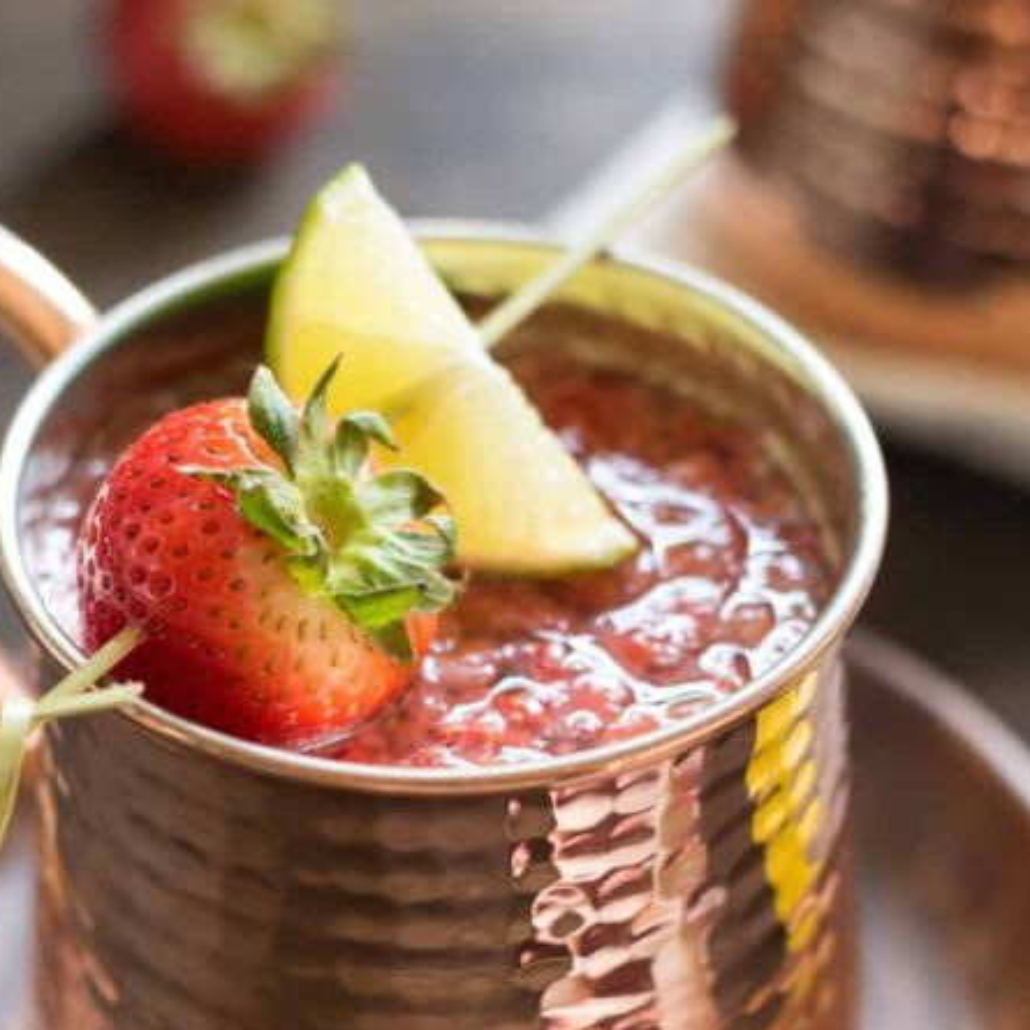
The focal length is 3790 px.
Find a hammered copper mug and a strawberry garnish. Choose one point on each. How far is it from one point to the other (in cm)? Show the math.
Hammered copper mug: at (408, 936), depth ≈ 35.8 cm
Strawberry garnish: at (265, 565), depth ≈ 35.1 cm
Offset in the image plane ≈ 3.7 cm
Depth offset = 35.8 - 35.1 = 0.7 cm
Distance = √(offset in the image plane² + depth offset²) = √(3.7² + 0.7²) = 3.8 cm
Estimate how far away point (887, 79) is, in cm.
53.5
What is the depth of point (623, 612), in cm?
39.0
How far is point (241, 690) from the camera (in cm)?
35.4
